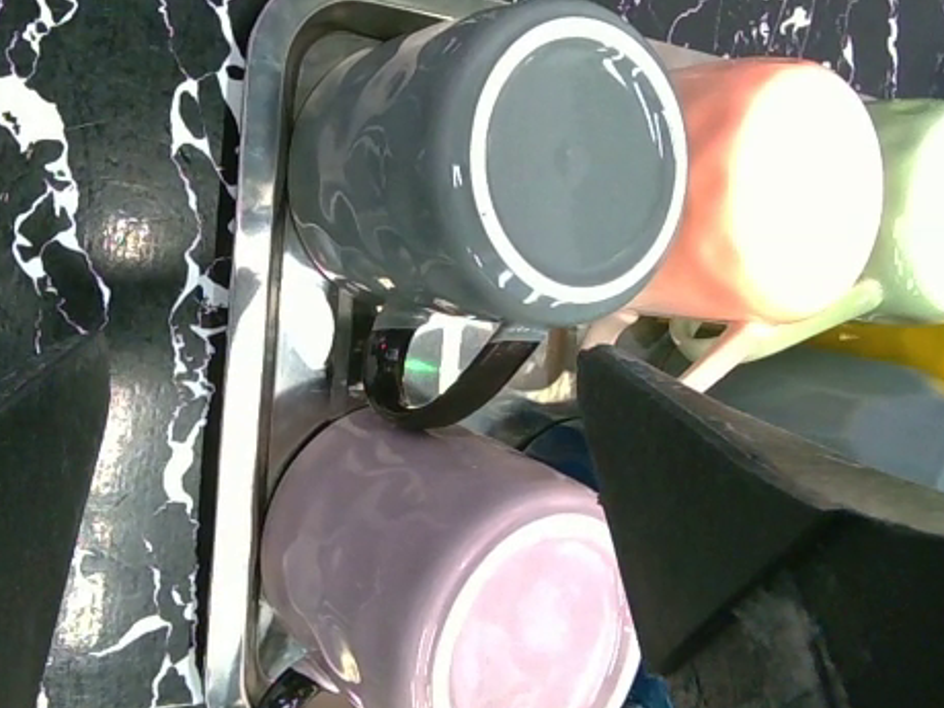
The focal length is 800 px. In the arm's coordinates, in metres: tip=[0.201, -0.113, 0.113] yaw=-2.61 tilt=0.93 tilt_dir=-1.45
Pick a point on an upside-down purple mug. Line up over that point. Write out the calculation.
Upside-down purple mug: at (458, 596)
Going straight down, the gripper lands at: (187, 302)
Offset right in the image ≈ 0.041 m
Offset up in the image ≈ -0.063 m
Image right, in the arm's axes = (cos(yaw), sin(yaw)) = (cos(-2.61), sin(-2.61)) = (-0.862, -0.507)
Image up, in the arm's axes = (-sin(yaw), cos(yaw)) = (0.507, -0.862)
Move = offset right · image right + offset up · image up = 0.041 · (-0.862, -0.507) + (-0.063) · (0.507, -0.862) = (-0.067, 0.034) m
Target = tip + move = (0.201, -0.113) + (-0.067, 0.034) = (0.134, -0.079) m
Distance to move = √((-0.067)² + 0.034²) = 0.075 m
Lined up before the move (within 0.02 m)? 0.075 ≥ 0.02, so no
